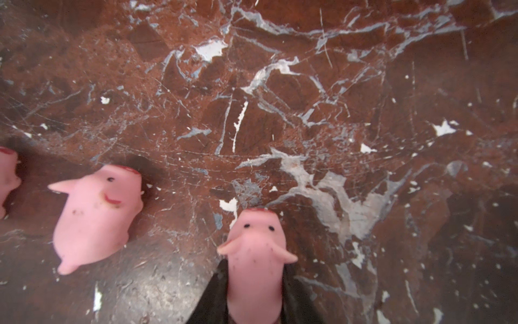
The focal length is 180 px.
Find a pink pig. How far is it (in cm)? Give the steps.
Location: (103, 205)
Edges: (94, 173), (101, 259)
Apparent size = √((101 − 94)² + (259 − 173)²) = 86 px
True size ≈ 4.0 cm
Depth = focal length × true size ÷ apparent size = 180 × 4.0 ÷ 86 = 8.4 cm
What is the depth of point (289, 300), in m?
0.069
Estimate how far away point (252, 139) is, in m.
0.115
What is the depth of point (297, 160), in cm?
11.2
